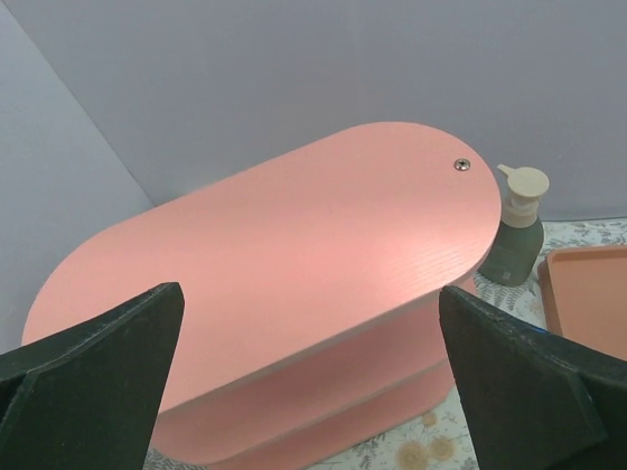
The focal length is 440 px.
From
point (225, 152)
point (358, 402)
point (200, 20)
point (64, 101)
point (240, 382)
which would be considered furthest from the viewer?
point (225, 152)

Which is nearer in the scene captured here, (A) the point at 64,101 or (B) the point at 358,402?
(B) the point at 358,402

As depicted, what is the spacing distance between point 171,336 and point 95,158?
0.552 metres

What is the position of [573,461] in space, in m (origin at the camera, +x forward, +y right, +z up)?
(0.073, 0.044, -0.038)

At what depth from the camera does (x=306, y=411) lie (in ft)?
1.420

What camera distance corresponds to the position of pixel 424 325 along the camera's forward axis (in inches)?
18.18

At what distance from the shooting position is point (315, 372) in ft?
1.489

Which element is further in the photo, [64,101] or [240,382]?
[64,101]

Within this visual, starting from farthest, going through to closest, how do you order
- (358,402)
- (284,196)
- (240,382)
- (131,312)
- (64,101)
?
1. (64,101)
2. (358,402)
3. (284,196)
4. (240,382)
5. (131,312)

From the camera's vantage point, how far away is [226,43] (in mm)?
519

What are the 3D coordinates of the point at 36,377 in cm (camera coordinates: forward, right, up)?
(7.2, -4.6, -2.4)

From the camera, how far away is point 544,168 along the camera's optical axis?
65.8 centimetres

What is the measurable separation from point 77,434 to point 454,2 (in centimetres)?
52.3

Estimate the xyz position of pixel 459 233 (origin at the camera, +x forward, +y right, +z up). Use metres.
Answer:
(0.326, 0.108, 0.001)

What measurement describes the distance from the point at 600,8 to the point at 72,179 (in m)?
0.647

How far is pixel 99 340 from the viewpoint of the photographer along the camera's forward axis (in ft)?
0.307

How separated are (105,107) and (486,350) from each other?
618mm

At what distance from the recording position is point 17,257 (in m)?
0.465

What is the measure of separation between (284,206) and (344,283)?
0.302 ft

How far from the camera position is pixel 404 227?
1.107 feet

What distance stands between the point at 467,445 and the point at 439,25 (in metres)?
0.516

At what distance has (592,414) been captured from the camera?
68 mm

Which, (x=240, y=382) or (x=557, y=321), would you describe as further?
(x=557, y=321)
